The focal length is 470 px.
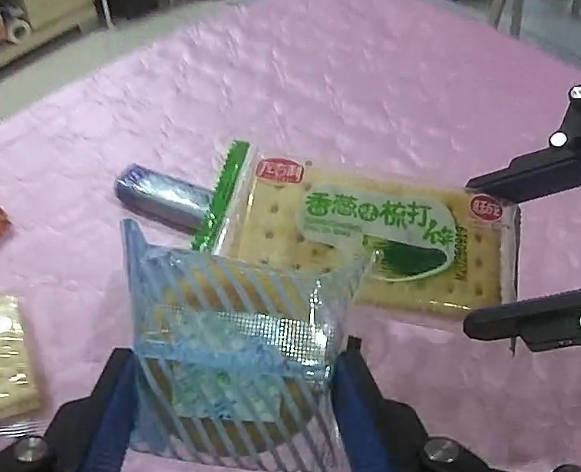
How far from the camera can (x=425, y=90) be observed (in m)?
0.439

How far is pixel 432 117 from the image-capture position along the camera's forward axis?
0.408 metres

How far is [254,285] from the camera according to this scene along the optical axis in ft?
0.368

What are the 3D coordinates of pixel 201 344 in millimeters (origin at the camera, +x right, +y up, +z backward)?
(-20, -25, -104)

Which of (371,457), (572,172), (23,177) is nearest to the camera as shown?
(371,457)

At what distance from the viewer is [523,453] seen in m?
0.214

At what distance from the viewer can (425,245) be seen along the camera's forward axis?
17.0 cm

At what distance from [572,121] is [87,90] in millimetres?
433

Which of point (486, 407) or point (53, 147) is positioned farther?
point (53, 147)

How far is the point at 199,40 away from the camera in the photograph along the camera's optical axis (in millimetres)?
502

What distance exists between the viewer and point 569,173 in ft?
0.525

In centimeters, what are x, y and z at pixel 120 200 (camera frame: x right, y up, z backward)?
(-12.4, 2.6, -32.9)

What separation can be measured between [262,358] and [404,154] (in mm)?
298

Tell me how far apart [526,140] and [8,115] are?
4.313 ft

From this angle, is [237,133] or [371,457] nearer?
[371,457]

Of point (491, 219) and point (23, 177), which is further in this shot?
point (23, 177)

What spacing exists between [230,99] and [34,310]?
0.255 metres

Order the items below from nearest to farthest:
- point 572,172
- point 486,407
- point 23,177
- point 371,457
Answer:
point 371,457
point 572,172
point 486,407
point 23,177

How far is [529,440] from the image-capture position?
0.716 ft

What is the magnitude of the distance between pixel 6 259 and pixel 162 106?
0.659ft

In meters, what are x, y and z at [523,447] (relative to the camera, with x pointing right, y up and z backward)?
(0.130, -0.113, -0.216)

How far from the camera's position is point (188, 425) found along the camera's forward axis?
101 millimetres

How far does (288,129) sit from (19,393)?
0.940 feet
